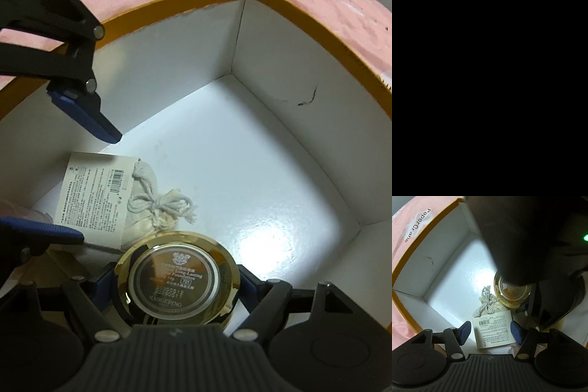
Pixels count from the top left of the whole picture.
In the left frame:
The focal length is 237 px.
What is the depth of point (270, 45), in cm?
13.7
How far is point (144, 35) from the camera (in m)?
0.111
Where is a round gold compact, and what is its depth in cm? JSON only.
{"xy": [177, 280], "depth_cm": 11.3}
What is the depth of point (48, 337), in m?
0.051
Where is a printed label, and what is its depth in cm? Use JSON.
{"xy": [96, 195], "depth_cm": 15.9}
